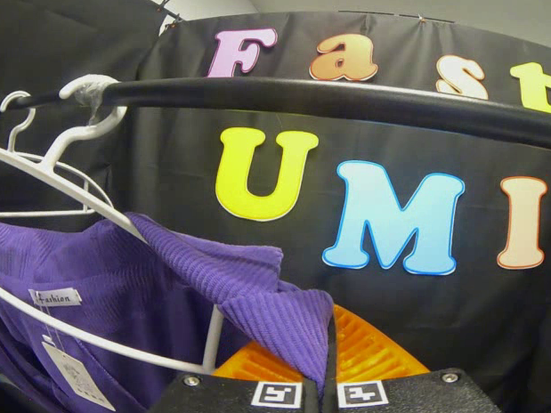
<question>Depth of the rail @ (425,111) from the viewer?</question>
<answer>roughly 105 mm</answer>
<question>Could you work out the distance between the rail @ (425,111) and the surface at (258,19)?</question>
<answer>roughly 1198 mm</answer>
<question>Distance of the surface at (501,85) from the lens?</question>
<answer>roughly 623 mm</answer>
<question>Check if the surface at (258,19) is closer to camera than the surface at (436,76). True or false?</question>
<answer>false</answer>
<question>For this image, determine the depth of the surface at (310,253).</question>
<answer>roughly 742 mm</answer>
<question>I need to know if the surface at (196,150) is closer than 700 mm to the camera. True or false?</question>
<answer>false</answer>
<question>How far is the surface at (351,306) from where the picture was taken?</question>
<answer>roughly 693 mm</answer>
